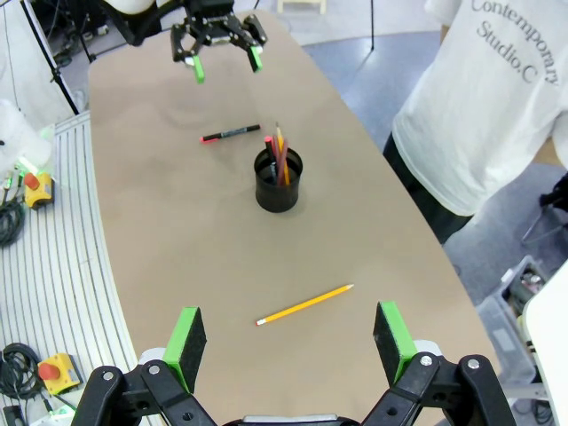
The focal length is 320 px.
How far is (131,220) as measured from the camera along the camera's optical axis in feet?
1.921

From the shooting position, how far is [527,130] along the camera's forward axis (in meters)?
0.475

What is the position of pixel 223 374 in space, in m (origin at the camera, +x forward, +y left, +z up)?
(0.481, 0.100, -0.249)

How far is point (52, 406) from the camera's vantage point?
0.507m

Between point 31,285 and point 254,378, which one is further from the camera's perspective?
point 31,285

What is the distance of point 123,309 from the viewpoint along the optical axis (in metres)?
0.515

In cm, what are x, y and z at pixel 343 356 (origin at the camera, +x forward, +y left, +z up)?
(50.1, -9.8, -22.5)

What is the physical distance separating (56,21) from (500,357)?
175.78 inches

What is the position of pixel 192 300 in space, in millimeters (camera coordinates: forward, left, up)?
(530, 158, -136)

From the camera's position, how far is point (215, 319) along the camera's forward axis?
0.518 meters

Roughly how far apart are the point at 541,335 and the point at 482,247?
1.250 metres

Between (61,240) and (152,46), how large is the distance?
2.010 feet

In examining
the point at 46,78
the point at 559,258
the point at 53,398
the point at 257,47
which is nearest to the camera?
the point at 257,47

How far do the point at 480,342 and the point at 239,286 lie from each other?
1.549 ft

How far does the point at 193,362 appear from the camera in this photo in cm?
11.6

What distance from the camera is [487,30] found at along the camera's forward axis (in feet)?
1.423

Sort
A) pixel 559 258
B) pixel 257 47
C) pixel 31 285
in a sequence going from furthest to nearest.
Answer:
pixel 559 258
pixel 31 285
pixel 257 47

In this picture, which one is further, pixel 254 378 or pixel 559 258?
pixel 559 258

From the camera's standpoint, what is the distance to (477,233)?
1.647 metres

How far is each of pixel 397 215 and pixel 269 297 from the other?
0.971ft

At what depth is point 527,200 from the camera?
1.773m

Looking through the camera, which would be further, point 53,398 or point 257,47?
point 53,398

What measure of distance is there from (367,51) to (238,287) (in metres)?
2.454
